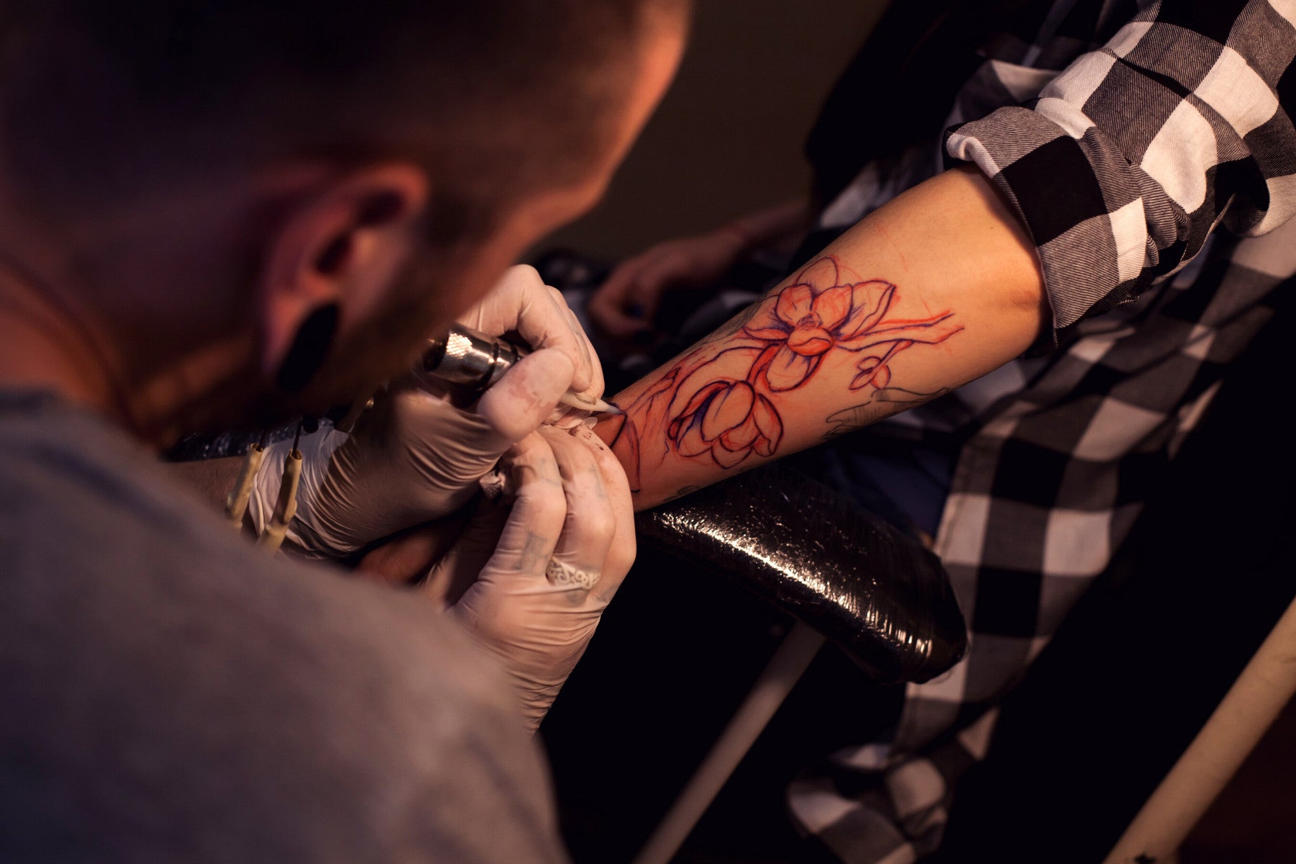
3D distance between the white latex glove at (433, 432) and the black leather armrest at (821, 567) (centimeters): 19.3
depth order the black leather armrest vs pixel (921, 81) - farther: pixel (921, 81)
farther from lens, pixel (427, 27) or the silver tattoo machine grip at (485, 366): silver tattoo machine grip at (485, 366)
depth to the white latex glove at (433, 432) (centimeters): 48.0
pixel (929, 284) depth (centimeters): 48.5
pixel (1241, 124) depth (from camera) (centimeters): 46.7
distance between pixel (427, 27) and the silver tattoo machine grip at (485, 366) (centimeters): 19.6
